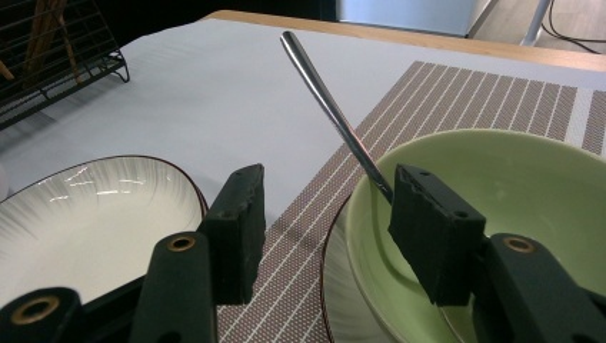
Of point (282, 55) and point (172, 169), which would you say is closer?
point (172, 169)

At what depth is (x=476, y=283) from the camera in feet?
0.221

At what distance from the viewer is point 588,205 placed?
138 millimetres

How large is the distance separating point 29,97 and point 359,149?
0.456m

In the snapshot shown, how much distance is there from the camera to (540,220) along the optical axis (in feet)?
0.515

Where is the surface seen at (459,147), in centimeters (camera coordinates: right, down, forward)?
(8.2, -1.2, 16.0)

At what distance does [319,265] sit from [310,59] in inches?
11.17

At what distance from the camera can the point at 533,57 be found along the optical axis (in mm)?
358

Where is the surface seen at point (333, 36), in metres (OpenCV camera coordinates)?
(0.044, -0.188, 0.435)

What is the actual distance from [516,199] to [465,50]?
0.300 metres

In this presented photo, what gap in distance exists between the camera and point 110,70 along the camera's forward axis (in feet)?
1.308

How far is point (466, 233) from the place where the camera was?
6.8 centimetres

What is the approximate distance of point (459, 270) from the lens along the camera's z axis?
69 mm

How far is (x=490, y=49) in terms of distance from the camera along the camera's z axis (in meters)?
0.389

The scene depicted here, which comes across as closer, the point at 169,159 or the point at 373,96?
the point at 169,159

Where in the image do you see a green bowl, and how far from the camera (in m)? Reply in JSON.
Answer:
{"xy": [500, 179], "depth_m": 0.161}

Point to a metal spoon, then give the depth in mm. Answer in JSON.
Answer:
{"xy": [329, 107], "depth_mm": 149}

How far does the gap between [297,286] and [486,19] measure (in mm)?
2167

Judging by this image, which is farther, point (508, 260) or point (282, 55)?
point (282, 55)
